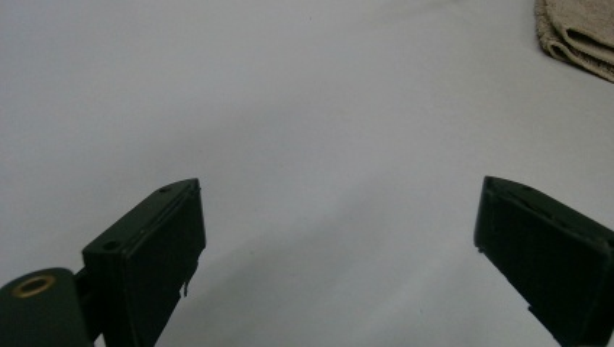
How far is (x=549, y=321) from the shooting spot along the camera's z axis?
71 millimetres

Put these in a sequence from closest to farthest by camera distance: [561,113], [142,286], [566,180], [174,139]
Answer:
[142,286], [174,139], [566,180], [561,113]

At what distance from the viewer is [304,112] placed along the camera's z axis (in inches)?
7.15

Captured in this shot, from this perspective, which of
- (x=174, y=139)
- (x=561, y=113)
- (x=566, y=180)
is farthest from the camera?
(x=561, y=113)

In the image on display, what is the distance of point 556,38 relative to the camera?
26.2 centimetres

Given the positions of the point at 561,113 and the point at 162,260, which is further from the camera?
the point at 561,113

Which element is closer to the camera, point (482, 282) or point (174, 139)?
point (482, 282)

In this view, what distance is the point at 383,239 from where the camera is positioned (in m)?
0.143

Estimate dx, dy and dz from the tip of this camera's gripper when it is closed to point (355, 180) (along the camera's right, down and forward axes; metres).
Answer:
(0.015, -0.004, 0.046)

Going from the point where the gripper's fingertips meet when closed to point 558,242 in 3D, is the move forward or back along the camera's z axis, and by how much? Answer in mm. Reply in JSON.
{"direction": "back", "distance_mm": 47}

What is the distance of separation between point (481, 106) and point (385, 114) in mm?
70

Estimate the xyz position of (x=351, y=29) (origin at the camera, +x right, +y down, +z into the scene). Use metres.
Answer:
(0.033, -0.109, 0.236)

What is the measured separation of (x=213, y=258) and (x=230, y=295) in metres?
0.017

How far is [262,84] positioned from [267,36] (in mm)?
49

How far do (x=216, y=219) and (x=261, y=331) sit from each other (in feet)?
0.164

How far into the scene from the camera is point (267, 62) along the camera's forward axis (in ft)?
0.659

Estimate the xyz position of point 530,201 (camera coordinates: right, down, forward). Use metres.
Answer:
(0.054, 0.007, 0.075)

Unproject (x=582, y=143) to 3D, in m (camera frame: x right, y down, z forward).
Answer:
(0.176, -0.019, 0.199)

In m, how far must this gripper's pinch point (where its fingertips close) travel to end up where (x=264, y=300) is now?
0.050

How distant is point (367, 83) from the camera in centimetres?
20.4

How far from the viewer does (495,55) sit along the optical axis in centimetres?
24.4

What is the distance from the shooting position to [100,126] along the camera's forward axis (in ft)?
0.512

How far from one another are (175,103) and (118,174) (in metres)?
0.051

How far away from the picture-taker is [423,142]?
0.181 metres

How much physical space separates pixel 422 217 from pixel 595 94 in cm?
19.5

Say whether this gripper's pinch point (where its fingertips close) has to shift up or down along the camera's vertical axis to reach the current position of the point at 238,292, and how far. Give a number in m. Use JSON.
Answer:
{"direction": "down", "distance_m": 0.039}

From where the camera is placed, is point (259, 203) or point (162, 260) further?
point (259, 203)
